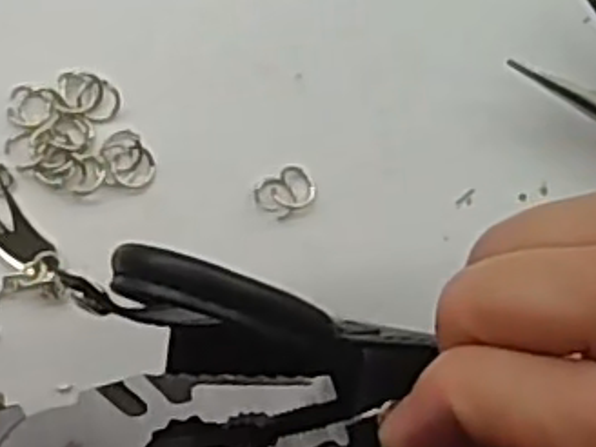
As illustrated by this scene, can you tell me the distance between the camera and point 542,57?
1.021 ft

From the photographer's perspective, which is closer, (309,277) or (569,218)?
(569,218)

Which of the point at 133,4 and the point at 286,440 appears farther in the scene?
the point at 133,4

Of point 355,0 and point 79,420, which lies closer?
point 79,420

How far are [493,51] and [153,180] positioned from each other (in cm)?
11.0

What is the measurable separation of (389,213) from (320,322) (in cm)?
10.3

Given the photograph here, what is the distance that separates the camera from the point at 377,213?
0.303m

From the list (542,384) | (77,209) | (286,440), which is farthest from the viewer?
(77,209)

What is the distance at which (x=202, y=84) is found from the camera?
11.91 inches

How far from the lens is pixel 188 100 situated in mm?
301

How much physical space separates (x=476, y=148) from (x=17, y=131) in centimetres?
13.6

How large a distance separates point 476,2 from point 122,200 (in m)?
0.123

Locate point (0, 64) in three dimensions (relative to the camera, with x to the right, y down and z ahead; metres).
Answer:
(-0.087, -0.047, 0.296)

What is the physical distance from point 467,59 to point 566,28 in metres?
0.032

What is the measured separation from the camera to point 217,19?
30.5 cm

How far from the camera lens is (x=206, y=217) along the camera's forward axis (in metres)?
0.298

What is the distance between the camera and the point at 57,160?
292mm

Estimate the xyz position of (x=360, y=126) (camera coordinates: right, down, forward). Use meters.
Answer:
(0.019, -0.029, 0.306)

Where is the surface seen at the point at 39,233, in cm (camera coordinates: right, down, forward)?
(-7.4, 0.3, 29.0)

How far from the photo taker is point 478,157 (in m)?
0.309

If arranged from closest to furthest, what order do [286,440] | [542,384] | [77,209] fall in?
[542,384] → [286,440] → [77,209]

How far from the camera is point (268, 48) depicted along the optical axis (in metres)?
0.306
